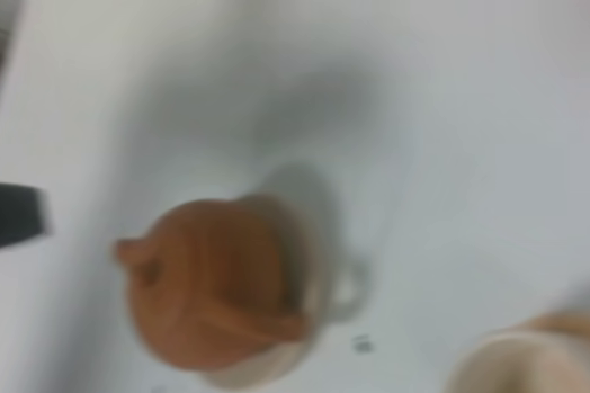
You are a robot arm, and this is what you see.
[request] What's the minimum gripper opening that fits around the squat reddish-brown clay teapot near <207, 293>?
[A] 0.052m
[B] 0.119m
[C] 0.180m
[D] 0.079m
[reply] D
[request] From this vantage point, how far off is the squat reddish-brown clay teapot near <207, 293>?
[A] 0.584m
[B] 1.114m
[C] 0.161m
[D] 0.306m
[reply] D
